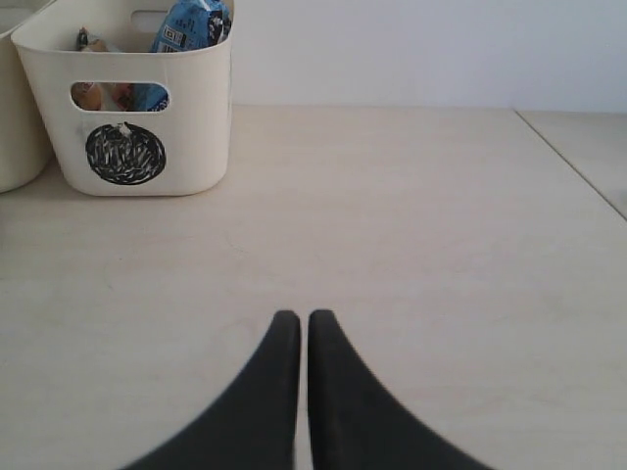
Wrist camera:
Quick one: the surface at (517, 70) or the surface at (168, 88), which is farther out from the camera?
Probably the surface at (517, 70).

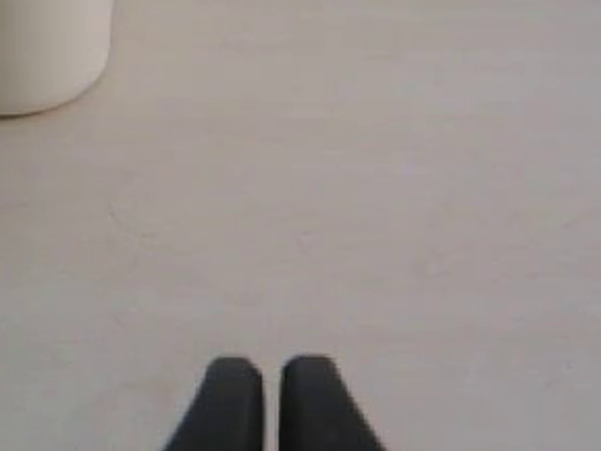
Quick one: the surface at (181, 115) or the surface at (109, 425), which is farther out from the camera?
Probably the surface at (181, 115).

